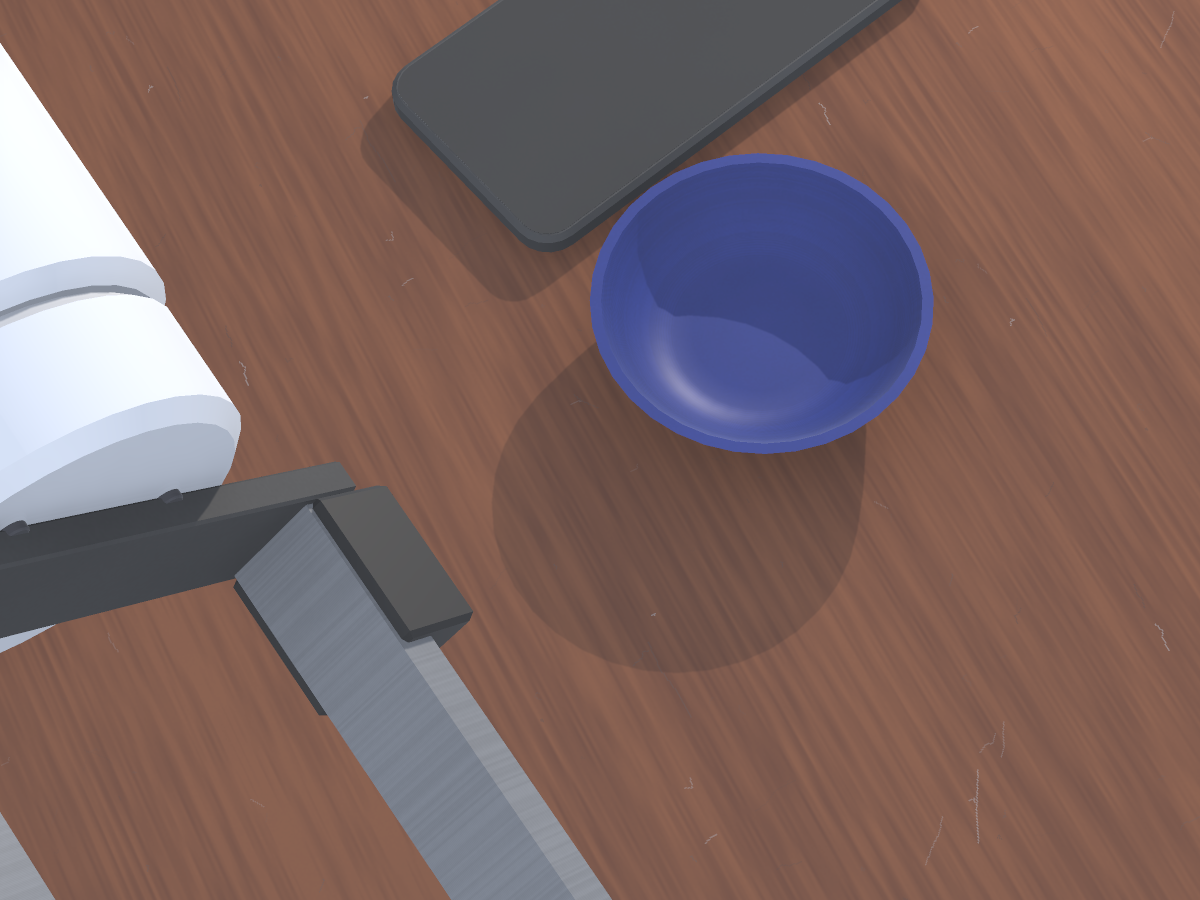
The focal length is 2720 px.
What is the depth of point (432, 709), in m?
0.43
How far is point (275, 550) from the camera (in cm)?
44.2
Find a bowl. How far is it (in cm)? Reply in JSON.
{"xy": [761, 303], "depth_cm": 74.2}
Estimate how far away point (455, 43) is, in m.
0.78
